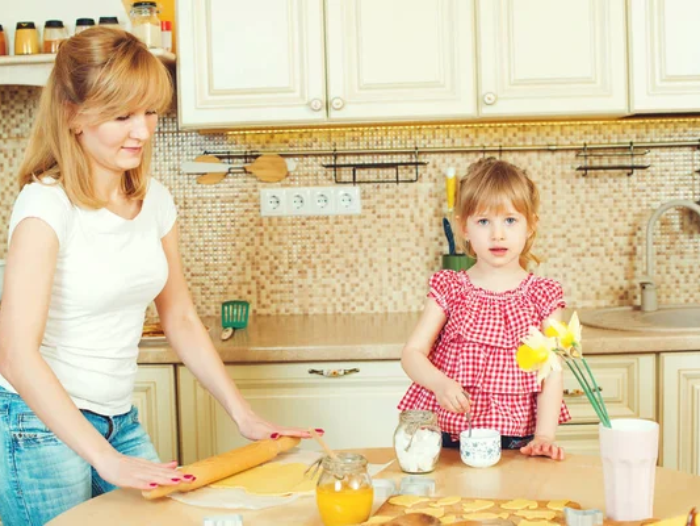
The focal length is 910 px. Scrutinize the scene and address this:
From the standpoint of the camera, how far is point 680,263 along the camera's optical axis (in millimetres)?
2954

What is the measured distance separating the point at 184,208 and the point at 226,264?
0.75 feet

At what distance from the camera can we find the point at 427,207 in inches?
116

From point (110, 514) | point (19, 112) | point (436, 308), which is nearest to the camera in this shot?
point (110, 514)

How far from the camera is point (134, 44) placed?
59.6 inches

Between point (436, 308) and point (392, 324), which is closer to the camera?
point (436, 308)

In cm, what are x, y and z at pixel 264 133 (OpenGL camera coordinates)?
(-27, 41, -292)

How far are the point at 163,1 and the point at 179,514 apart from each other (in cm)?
202

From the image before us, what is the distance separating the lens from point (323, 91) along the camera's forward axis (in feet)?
8.53

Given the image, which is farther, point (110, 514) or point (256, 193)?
point (256, 193)

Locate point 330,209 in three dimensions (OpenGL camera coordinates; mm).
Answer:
(-64, 172, -2943)

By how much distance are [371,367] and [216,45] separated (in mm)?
1013

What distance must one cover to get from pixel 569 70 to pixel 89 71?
1.55 metres

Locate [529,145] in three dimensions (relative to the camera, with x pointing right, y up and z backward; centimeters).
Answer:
(57, 38, -292)

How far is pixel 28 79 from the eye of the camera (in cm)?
262

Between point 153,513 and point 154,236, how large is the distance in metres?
0.55

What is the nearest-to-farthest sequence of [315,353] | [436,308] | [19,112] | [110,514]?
[110,514], [436,308], [315,353], [19,112]

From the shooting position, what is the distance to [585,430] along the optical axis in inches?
96.9

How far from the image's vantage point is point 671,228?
2.95 metres

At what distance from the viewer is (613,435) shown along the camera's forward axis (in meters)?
1.20

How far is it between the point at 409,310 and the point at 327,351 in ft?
2.02

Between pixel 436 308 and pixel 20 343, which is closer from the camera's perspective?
pixel 20 343

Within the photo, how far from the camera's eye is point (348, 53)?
102 inches
